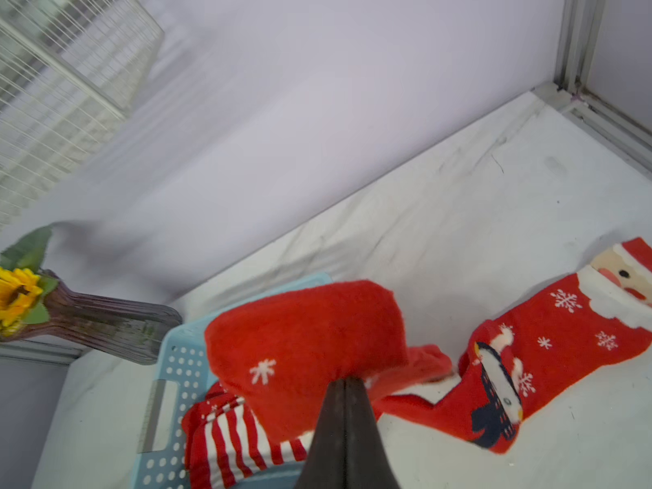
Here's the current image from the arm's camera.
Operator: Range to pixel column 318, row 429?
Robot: 7.3 cm
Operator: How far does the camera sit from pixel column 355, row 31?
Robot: 33.3 cm
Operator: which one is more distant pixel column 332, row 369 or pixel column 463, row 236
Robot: pixel column 463, row 236
